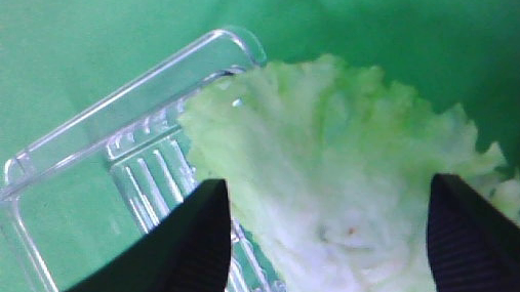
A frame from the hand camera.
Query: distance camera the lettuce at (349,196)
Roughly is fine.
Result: Somewhere near 5 inches.
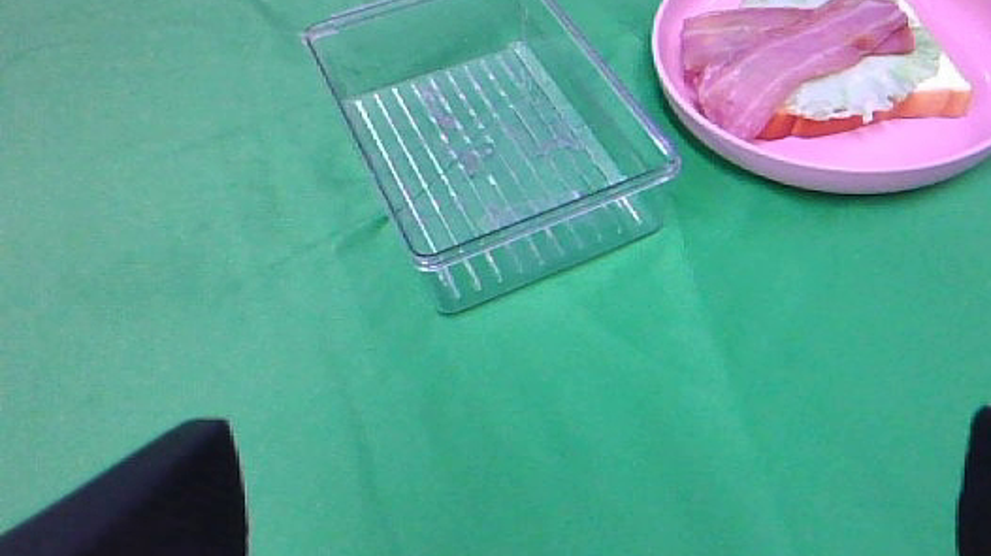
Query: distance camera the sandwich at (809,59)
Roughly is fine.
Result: Somewhere near 20 inches.
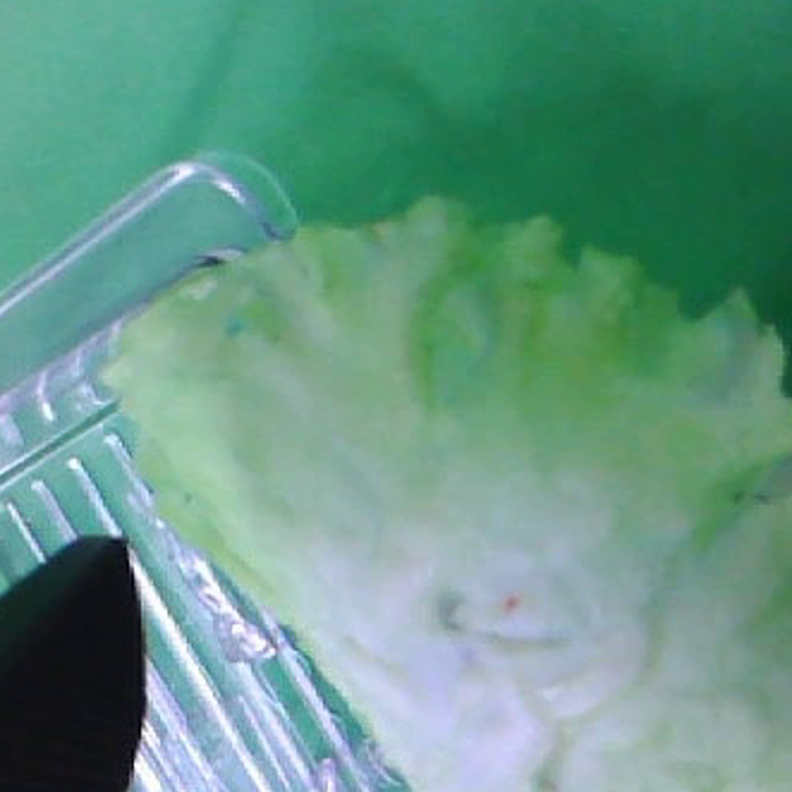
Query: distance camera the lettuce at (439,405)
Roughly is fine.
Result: Somewhere near 5 inches.
